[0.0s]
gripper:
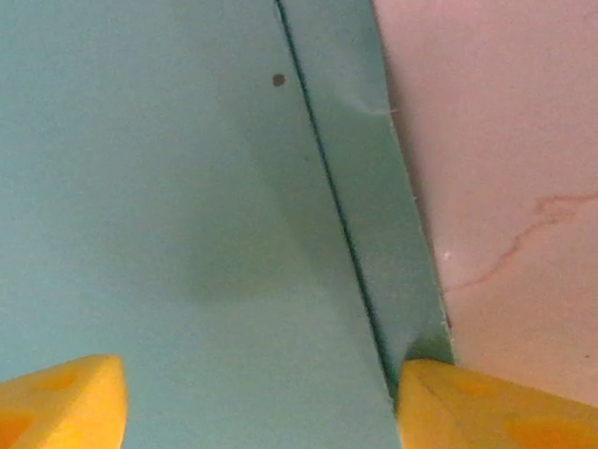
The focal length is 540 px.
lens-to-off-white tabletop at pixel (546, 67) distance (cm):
6
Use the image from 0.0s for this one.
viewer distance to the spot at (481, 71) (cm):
7
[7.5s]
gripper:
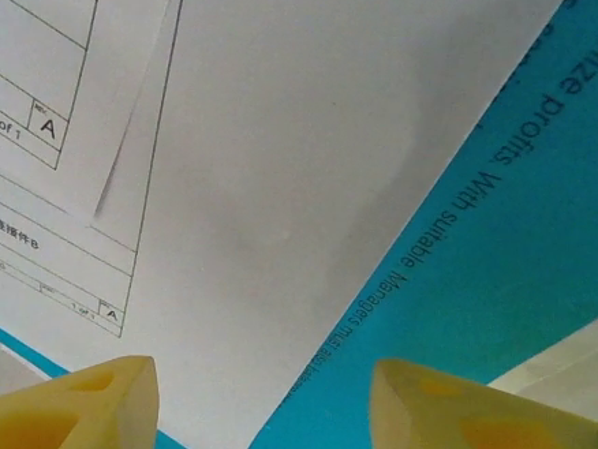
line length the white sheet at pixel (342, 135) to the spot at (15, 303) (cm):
13
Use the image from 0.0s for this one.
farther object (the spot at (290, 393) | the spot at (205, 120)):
spot at (290, 393)
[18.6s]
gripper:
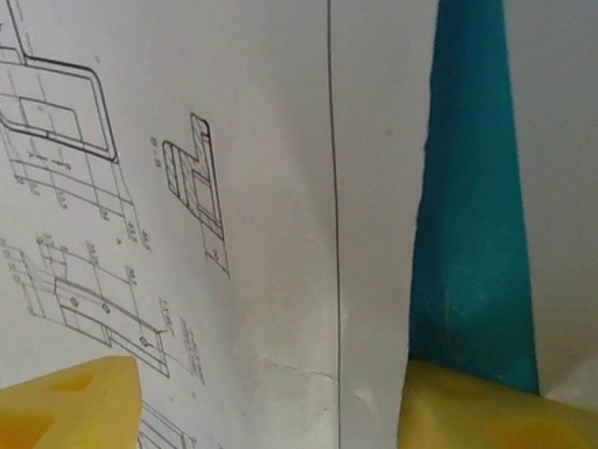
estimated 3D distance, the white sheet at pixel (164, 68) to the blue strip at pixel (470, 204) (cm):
5
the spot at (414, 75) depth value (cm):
6
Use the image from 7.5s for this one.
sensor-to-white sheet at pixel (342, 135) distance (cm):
9
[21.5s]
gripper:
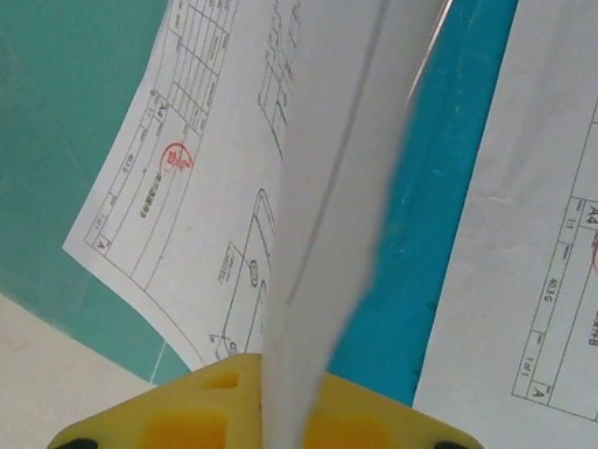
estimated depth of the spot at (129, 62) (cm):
22
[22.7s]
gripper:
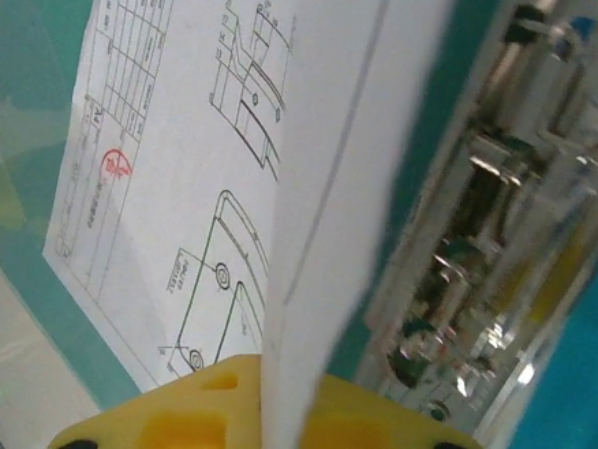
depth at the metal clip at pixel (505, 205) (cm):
11
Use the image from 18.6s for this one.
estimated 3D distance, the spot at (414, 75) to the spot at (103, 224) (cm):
9
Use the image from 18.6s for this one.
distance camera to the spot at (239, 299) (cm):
10
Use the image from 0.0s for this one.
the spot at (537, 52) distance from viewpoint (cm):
6
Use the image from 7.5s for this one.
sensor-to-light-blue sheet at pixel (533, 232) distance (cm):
9
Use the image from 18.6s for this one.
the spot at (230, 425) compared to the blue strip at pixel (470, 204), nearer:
blue strip at pixel (470, 204)
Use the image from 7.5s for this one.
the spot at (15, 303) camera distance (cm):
17
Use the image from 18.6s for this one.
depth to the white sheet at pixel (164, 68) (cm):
9
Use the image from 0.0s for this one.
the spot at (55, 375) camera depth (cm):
8
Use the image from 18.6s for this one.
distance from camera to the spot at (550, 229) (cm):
7
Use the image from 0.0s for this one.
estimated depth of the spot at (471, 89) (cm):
7
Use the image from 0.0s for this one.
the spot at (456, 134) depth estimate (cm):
7
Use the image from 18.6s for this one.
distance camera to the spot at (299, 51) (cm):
7
